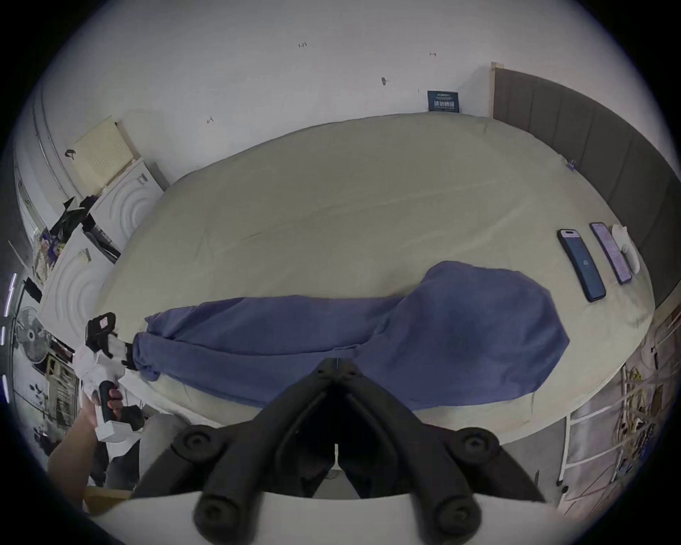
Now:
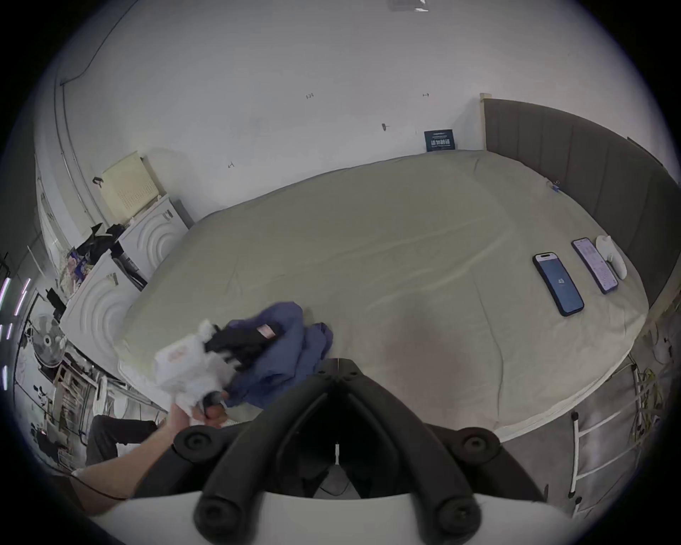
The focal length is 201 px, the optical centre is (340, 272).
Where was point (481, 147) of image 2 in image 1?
[487, 115]
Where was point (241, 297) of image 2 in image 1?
[210, 262]
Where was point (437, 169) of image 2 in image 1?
[442, 128]
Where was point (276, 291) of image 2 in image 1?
[251, 253]
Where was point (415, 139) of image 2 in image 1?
[416, 97]
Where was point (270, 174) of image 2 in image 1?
[252, 128]
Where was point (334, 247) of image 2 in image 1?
[325, 199]
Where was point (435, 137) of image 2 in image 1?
[439, 97]
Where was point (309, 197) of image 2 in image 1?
[295, 149]
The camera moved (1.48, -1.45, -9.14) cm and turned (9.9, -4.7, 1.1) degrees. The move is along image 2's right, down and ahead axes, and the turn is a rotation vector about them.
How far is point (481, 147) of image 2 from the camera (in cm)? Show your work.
Match in image 1: (487, 115)
Lens distortion: too large to triangulate
Estimated depth ≈ 86.0 cm
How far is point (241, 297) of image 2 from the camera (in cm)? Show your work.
Match in image 1: (210, 262)
Lens distortion: too large to triangulate
Estimated depth ≈ 47.4 cm
